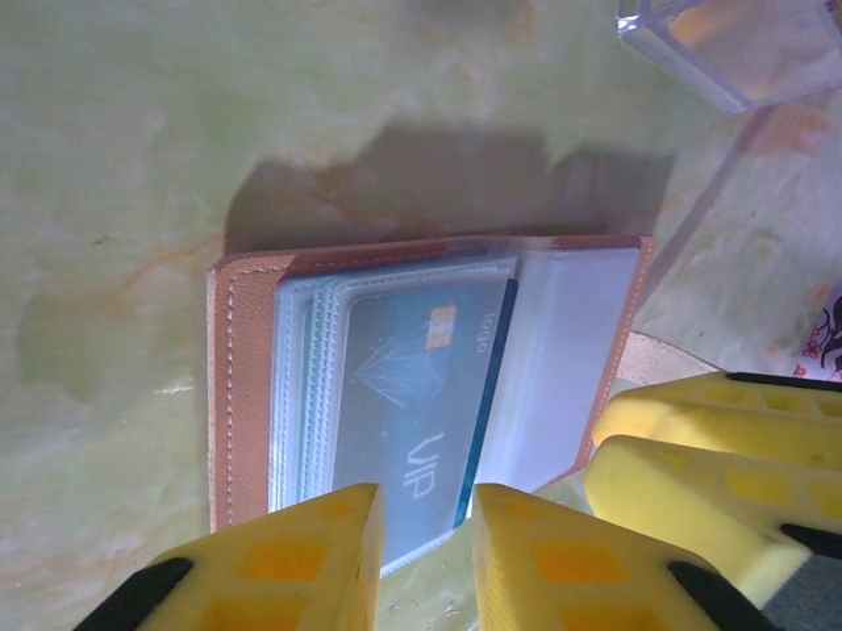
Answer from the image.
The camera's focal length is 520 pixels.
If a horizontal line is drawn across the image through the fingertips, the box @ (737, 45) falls above it.
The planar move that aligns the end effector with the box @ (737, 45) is 11.2 cm to the right and 6.7 cm up.
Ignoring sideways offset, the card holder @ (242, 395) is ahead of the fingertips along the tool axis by 1.5 cm.
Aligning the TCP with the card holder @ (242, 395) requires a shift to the left.
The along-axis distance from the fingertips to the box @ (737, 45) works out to 14.6 cm.
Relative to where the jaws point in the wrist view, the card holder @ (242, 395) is 0.7 cm up.
